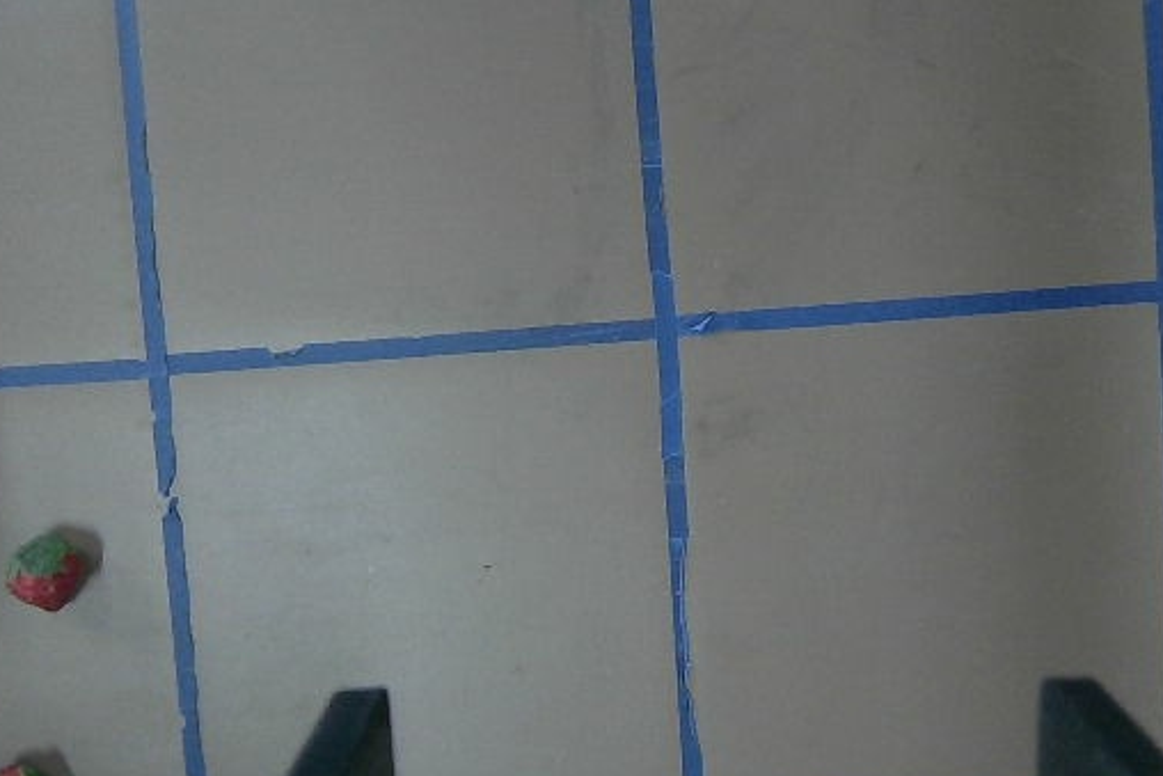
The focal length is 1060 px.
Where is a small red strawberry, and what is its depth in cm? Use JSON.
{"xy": [46, 568], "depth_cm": 49.5}
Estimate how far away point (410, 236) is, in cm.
50.4
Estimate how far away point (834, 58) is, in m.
0.497
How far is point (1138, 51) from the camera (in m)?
0.494
